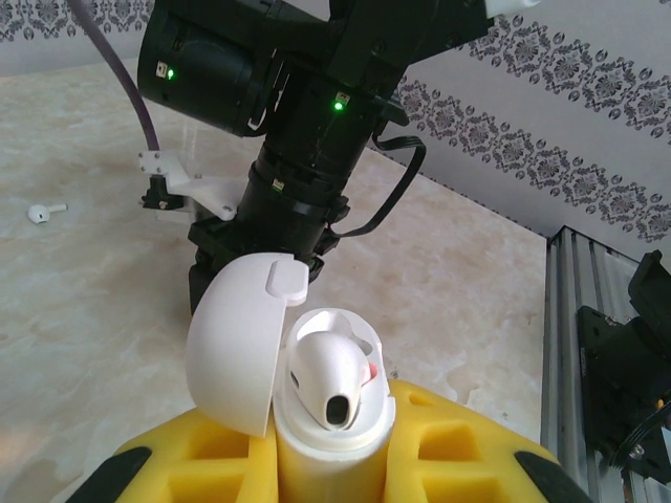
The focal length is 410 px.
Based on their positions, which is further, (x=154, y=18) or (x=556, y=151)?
(x=556, y=151)

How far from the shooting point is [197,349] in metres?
0.063

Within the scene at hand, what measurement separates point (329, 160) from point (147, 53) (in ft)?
0.339

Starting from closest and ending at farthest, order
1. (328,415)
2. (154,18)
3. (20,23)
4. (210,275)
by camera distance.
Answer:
(328,415), (154,18), (210,275), (20,23)

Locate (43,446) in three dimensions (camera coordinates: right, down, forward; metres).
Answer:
(-0.162, 0.109, 0.232)

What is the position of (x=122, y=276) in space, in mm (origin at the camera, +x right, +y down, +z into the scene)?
(-169, 17, 336)

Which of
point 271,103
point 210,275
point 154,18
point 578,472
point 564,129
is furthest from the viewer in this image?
point 564,129

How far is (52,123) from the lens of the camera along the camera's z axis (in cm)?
46.2

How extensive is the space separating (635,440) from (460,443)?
0.395 metres

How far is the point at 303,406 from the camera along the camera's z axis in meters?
0.065

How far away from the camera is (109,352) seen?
0.285 meters

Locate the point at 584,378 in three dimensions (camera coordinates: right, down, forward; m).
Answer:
(0.254, 0.123, 0.405)

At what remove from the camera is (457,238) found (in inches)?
21.20

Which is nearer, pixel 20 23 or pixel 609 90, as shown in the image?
pixel 20 23

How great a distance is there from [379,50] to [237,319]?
15.6cm

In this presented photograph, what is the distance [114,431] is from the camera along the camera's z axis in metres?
0.249

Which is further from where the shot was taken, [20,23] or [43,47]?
[43,47]

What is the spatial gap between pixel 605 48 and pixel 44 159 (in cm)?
68.5

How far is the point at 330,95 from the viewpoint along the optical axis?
0.208 meters

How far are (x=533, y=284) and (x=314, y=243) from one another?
0.362 meters

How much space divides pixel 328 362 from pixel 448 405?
27mm

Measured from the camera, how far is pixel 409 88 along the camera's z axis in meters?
0.666

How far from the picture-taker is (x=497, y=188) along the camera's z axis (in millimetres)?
682
